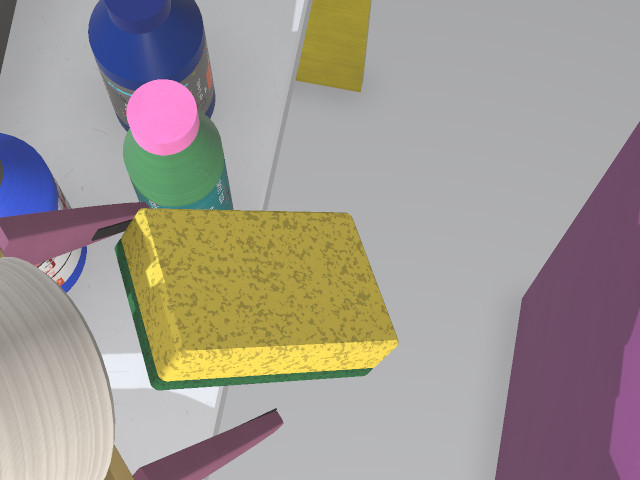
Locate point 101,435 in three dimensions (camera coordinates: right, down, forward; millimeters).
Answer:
(-67, 60, 374)

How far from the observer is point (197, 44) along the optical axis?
598 millimetres

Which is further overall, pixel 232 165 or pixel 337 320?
pixel 232 165

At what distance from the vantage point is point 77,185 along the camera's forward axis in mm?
667

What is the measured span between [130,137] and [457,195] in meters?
0.951

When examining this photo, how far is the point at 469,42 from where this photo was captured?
1.526 metres

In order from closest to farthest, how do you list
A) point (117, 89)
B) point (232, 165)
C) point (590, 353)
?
1. point (117, 89)
2. point (232, 165)
3. point (590, 353)

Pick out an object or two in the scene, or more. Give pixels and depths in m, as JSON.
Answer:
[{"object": "bottle", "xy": [174, 150], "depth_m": 0.528}]

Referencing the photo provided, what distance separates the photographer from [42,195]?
22.16 inches

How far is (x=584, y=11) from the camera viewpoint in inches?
60.65

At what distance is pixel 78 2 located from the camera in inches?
27.54

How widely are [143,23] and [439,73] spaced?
98.1 centimetres

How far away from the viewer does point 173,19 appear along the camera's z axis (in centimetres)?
58.2

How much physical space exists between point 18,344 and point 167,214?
106mm

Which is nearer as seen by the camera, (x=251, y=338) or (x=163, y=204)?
(x=251, y=338)

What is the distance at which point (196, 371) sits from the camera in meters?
0.435

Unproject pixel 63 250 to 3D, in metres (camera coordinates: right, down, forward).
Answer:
(-0.093, 0.004, 0.445)

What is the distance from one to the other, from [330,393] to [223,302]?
0.965m
